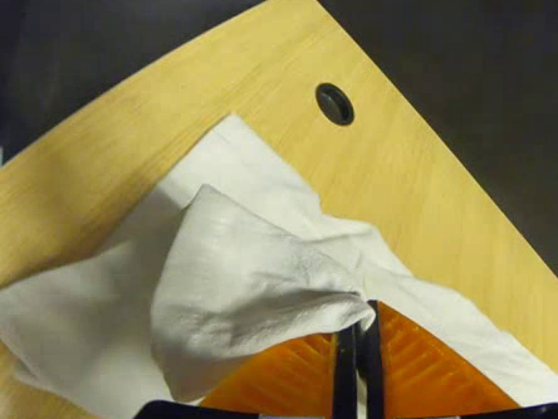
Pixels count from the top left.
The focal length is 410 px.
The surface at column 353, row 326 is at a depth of thirteen centimetres.
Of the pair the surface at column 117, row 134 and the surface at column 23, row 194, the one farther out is the surface at column 117, row 134.
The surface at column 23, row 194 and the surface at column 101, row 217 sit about five centimetres from each other.
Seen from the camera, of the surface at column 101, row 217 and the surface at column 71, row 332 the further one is the surface at column 101, row 217.
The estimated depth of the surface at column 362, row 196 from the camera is thirty-nine centimetres.
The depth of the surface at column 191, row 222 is eighteen centimetres.
